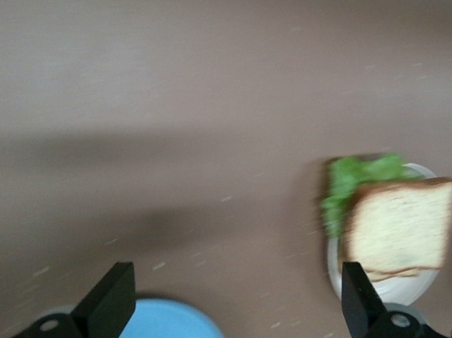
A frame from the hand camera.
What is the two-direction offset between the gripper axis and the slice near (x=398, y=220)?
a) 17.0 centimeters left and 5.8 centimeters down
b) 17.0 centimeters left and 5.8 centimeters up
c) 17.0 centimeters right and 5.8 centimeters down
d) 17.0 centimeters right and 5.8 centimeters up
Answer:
c
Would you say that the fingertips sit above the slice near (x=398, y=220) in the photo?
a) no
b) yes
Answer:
a
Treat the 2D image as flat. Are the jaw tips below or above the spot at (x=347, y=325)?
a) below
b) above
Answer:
b
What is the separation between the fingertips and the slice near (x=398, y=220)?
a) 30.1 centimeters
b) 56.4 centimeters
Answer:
a
